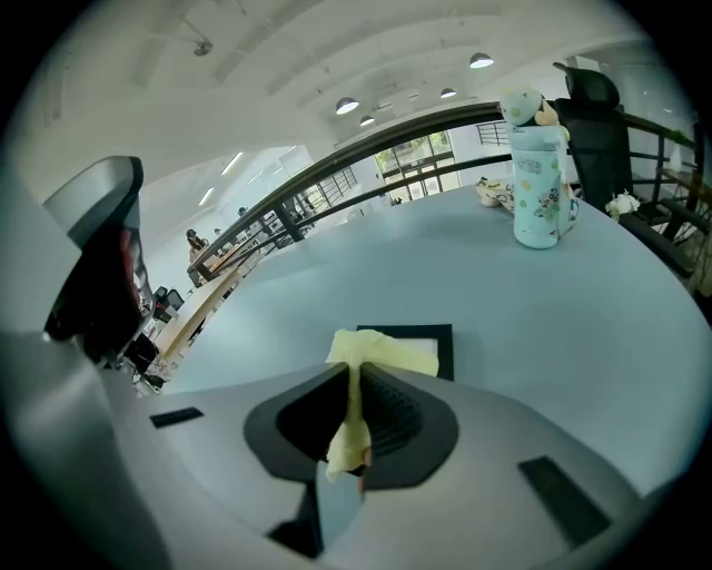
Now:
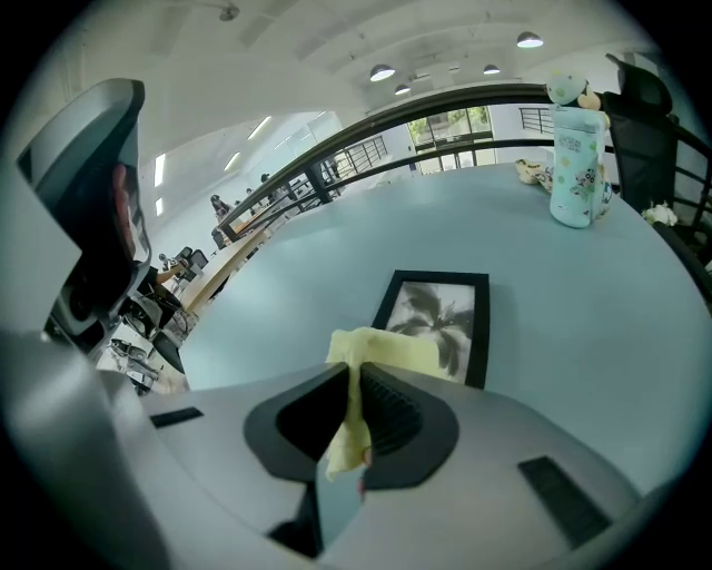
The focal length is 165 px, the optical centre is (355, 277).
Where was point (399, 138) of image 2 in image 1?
[367, 168]
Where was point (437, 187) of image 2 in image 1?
[403, 220]
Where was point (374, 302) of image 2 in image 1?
hidden
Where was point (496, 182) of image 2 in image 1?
[460, 208]
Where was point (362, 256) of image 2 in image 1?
[332, 305]
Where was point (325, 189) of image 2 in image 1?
[297, 226]
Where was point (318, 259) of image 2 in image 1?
[290, 308]
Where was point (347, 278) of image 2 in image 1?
[319, 331]
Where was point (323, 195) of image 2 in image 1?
[294, 232]
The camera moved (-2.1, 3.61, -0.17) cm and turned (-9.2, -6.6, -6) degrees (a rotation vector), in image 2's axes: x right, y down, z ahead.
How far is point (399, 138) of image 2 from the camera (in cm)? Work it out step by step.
Same point in image 1: (367, 168)
Lens distortion: too large to triangulate
Depth ≈ 485.0 cm
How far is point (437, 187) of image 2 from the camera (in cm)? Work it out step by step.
Same point in image 1: (403, 220)
Lens distortion: too large to triangulate
Depth ≈ 38.1 cm
